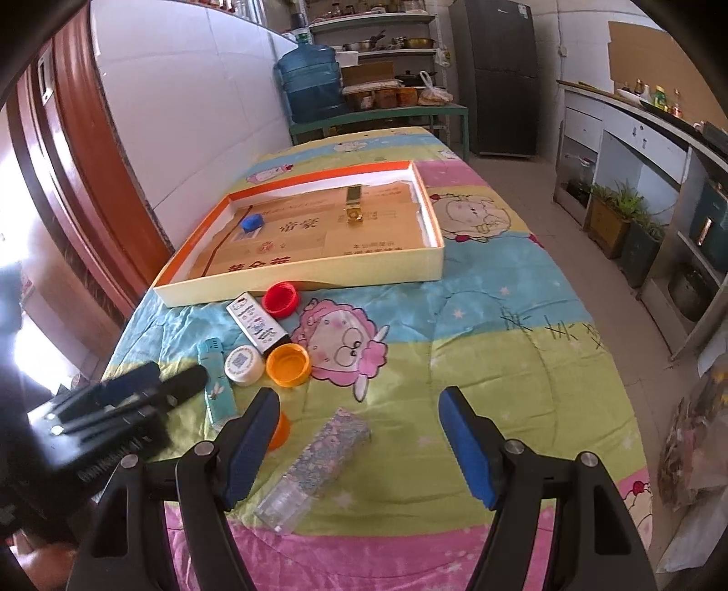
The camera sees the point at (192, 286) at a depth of 24.0 cm.
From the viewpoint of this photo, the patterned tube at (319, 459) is 13.1 cm away.
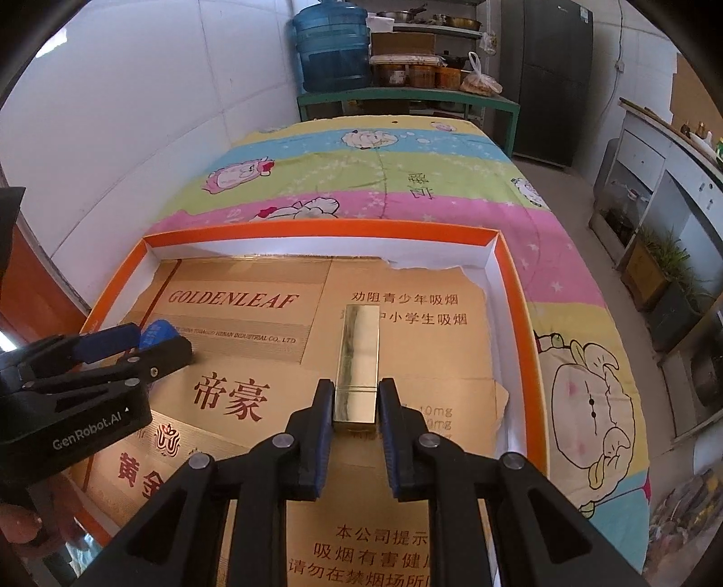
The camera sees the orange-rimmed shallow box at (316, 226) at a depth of 17.7 cm.
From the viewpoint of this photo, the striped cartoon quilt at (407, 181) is 26.7 cm away.
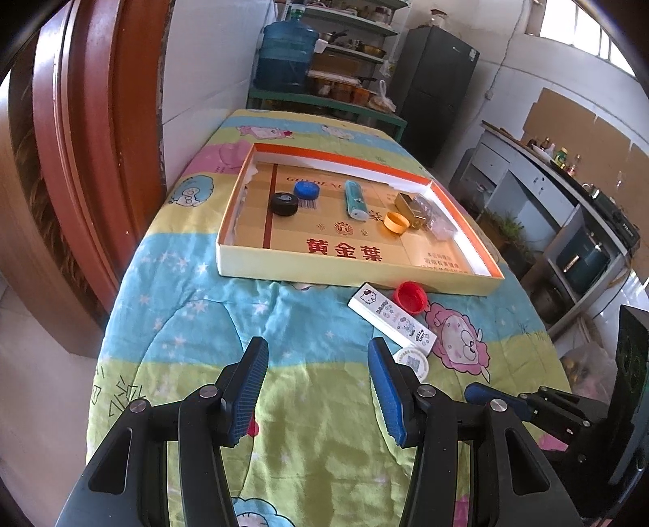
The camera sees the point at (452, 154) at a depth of 202.2 cm.
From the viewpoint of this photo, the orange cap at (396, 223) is 29.2 cm away.
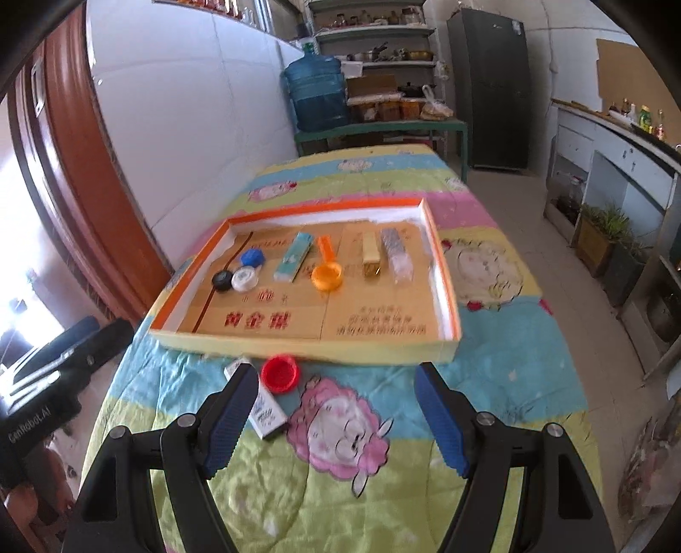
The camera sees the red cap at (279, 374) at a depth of 20.4 cm.
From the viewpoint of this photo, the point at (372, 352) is 18.8 cm away.
